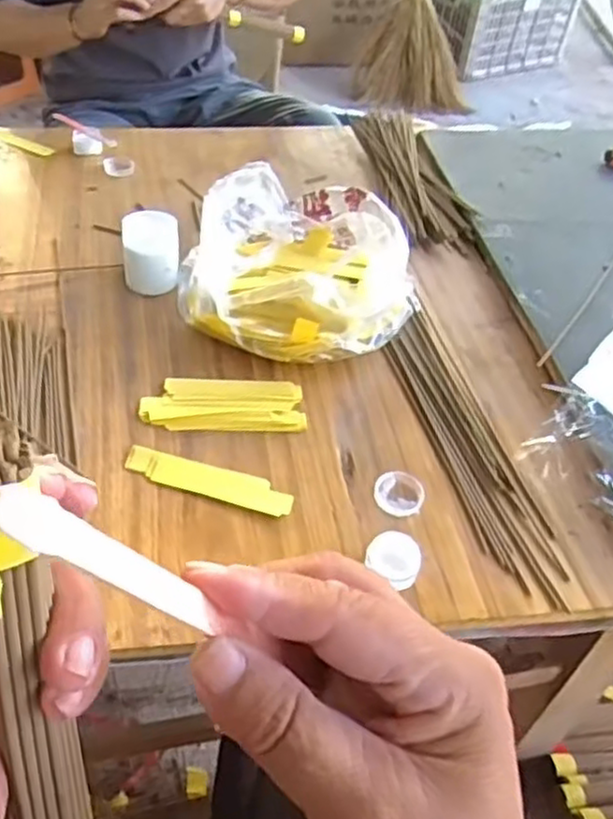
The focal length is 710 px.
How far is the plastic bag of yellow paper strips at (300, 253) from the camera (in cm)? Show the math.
Endpoints: (178, 284), (414, 284)
Real span ~ 23.3 cm
Apparent span = 414 - 178 = 236 px
Distance = focal length * real span / apparent span = 710 * 23.3 / 236 = 70.1 cm
